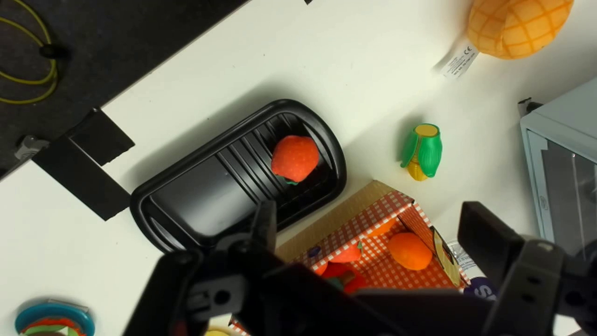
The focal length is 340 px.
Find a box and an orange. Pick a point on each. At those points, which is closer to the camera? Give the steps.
Box: pixel (373, 213), depth ~ 39.6 cm
Orange: pixel (411, 250), depth ~ 46.8 cm
Compare the depths: 39.6 < 46.8
Closer to the camera: box
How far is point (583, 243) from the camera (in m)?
0.50
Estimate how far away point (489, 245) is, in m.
0.13
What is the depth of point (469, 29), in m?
0.36
